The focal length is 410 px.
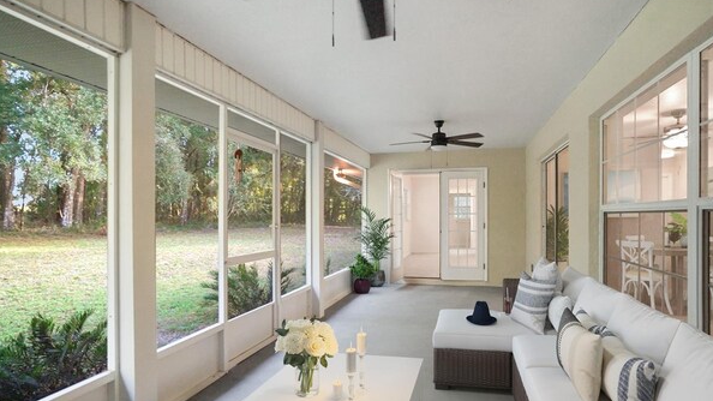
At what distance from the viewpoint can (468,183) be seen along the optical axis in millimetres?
7866

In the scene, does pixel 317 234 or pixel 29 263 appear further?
pixel 317 234

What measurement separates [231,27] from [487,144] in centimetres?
553

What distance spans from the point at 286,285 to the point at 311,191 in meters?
1.32

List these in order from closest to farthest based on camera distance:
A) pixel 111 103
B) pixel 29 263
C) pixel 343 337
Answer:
pixel 29 263 → pixel 111 103 → pixel 343 337

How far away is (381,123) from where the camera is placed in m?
5.55

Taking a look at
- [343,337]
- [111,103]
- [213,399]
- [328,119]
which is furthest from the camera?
[328,119]

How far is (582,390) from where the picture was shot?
72.1 inches

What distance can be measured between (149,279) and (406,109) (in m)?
3.34

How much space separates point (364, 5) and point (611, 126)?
2710mm

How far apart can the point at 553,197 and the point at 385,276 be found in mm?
3428

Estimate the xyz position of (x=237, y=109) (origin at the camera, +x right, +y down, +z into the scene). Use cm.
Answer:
(-110, -84, 379)

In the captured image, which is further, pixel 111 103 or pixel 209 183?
pixel 209 183

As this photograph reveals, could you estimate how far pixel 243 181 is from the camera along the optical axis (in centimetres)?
398

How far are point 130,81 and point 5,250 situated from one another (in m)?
1.12

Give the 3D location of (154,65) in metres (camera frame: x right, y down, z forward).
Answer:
(-1.29, -0.86, 2.62)

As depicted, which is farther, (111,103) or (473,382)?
(473,382)

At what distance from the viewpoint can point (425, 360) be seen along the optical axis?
144 inches

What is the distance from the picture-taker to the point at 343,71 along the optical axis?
11.7 ft

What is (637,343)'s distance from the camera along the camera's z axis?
1.84 meters

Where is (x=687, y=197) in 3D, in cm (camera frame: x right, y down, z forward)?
(179, -2, 219)

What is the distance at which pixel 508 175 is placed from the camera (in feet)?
25.0

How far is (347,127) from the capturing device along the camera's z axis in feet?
19.5
